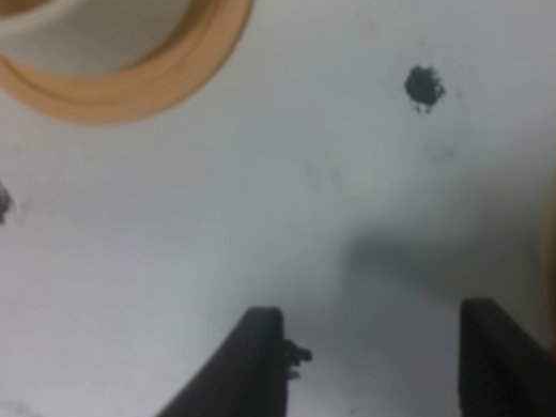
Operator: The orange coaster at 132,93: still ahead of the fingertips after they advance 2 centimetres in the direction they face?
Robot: yep
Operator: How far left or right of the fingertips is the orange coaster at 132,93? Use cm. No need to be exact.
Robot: I'd say 5 centimetres left.
